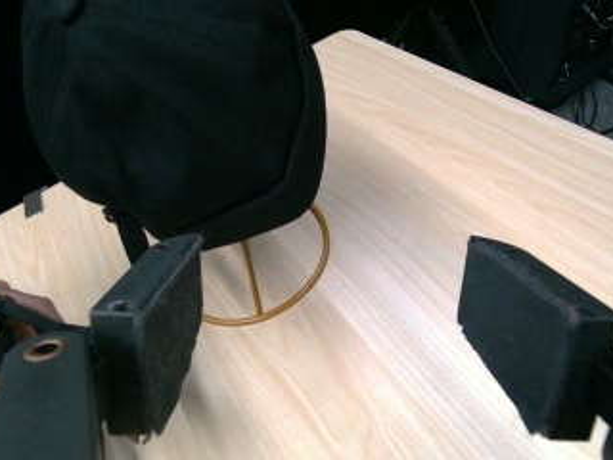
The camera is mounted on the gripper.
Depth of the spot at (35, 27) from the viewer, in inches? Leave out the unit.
7.7
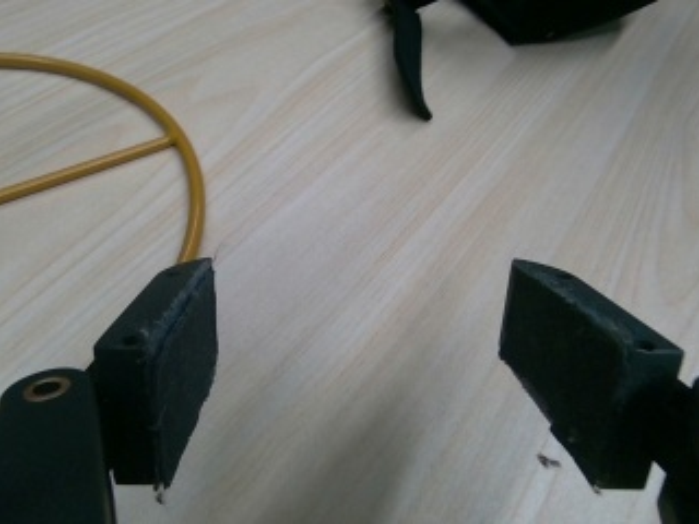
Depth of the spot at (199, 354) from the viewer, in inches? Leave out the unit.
3.4
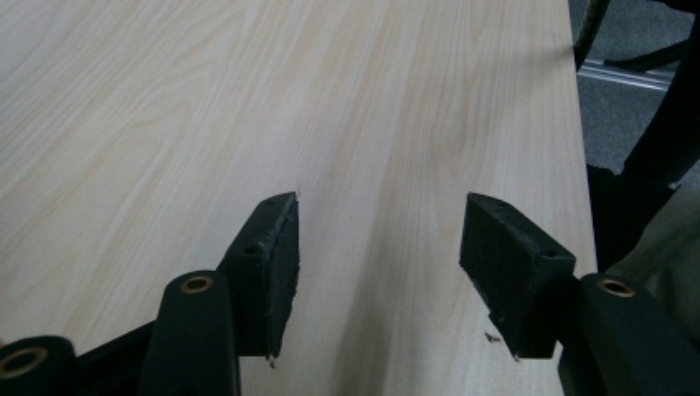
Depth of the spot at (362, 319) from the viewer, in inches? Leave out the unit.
6.0
